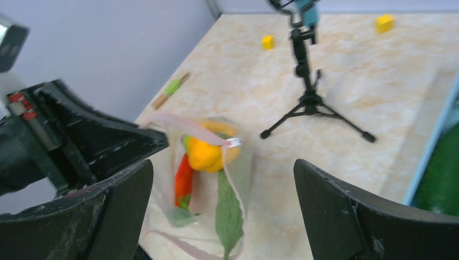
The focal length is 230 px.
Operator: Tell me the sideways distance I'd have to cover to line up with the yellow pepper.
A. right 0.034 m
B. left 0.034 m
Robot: B
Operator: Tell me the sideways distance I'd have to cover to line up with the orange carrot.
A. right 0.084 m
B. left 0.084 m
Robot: B
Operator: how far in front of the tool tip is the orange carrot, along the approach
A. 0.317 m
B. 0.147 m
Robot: B
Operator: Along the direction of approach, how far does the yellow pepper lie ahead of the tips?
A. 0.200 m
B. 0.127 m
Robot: B
